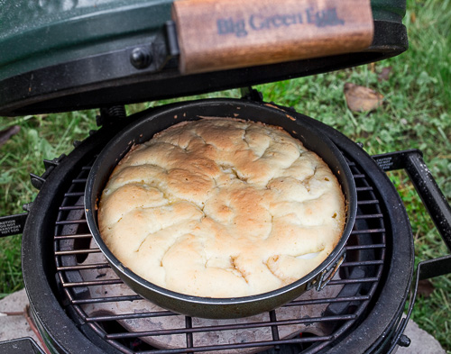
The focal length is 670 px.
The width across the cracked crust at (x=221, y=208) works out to 0.245 meters.
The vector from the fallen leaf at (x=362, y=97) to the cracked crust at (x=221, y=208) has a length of 0.647 meters.
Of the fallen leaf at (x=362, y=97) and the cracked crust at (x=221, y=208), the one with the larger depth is the fallen leaf.
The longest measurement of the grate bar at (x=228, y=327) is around 0.231 meters.
